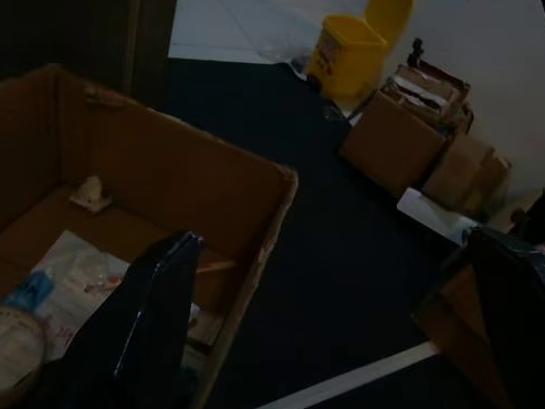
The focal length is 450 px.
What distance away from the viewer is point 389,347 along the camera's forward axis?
3.307ft

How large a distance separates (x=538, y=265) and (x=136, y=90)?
70.2 centimetres

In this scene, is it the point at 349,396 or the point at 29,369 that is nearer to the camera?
the point at 29,369

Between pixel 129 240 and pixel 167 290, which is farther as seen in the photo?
pixel 129 240

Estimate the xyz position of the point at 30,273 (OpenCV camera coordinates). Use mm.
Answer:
(-238, 68, 463)

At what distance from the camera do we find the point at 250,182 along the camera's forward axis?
53.1 centimetres

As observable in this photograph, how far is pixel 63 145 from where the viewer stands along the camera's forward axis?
565 millimetres

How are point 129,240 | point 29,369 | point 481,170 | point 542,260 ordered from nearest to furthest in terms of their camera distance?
point 542,260 → point 29,369 → point 129,240 → point 481,170

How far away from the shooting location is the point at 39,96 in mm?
492

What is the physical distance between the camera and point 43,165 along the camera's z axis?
21.64 inches

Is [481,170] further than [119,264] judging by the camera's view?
Yes

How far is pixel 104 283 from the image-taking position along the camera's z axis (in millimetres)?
472

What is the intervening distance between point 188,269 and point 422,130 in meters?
1.209

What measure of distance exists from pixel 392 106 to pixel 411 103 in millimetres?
52

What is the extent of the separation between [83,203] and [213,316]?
0.703 feet

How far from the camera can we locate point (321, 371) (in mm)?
914

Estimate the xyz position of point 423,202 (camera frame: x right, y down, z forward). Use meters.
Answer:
(0.423, -0.005, 1.244)

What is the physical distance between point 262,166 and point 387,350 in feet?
2.177

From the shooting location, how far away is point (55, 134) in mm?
547

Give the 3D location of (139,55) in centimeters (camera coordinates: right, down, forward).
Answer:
(-19.3, -21.8, 66.7)

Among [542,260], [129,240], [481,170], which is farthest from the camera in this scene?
[481,170]

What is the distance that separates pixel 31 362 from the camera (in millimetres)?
383

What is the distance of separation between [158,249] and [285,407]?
2.754ft
